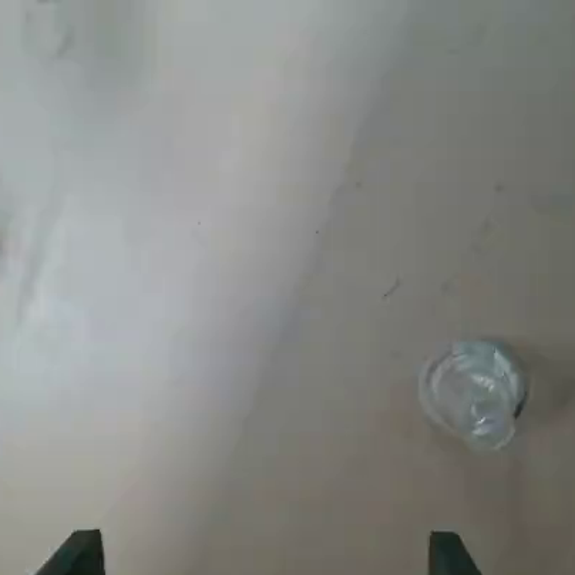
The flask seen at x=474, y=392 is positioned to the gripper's right.
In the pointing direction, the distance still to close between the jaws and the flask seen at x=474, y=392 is 34.0 cm.
